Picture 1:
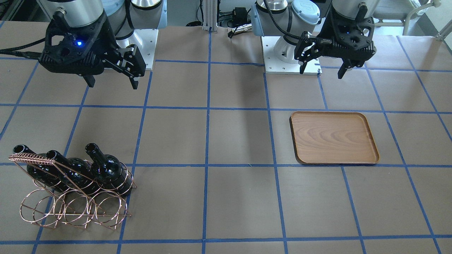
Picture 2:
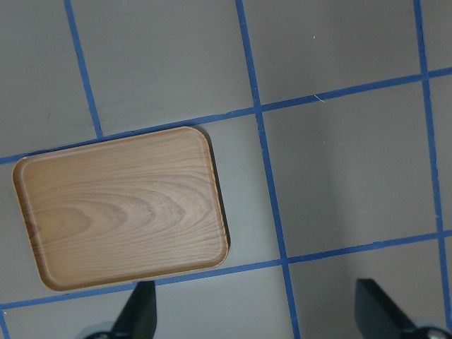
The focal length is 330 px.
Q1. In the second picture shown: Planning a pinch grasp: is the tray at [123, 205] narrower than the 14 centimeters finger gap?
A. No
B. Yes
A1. A. No

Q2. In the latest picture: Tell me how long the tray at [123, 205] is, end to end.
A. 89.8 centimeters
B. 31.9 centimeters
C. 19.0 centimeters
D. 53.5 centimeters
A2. B. 31.9 centimeters

